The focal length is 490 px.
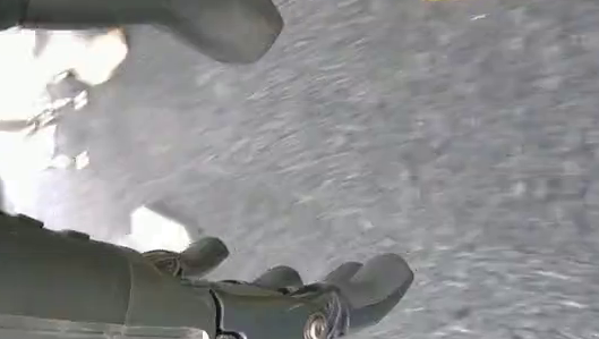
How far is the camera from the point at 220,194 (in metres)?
1.01

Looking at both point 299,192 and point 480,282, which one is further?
point 299,192

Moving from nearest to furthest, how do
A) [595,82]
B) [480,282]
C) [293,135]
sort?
[595,82]
[480,282]
[293,135]

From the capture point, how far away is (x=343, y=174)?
767 millimetres

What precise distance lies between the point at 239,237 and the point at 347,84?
1.338 feet

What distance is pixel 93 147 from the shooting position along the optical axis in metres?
1.44

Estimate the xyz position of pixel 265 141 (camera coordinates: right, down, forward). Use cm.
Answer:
(-6.2, -5.2, 88.7)

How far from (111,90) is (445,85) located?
0.96 m

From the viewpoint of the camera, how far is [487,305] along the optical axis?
0.63 m

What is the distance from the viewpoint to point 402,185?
2.273ft

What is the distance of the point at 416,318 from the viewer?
0.71 metres

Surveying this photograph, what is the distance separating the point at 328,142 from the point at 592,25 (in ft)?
1.28

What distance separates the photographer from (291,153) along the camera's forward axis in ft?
2.77

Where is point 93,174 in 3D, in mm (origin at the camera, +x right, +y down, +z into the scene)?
(-627, 13, 1466)

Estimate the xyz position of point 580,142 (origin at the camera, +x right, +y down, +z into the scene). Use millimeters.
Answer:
(295, -29, 524)

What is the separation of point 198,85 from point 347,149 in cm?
40.7

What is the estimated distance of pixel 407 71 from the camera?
660 mm

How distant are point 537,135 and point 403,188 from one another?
0.637 ft

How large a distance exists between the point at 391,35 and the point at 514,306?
377 millimetres

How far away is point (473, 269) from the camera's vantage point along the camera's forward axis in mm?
634

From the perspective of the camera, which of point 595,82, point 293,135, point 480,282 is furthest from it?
point 293,135

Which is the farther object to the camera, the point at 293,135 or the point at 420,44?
the point at 293,135
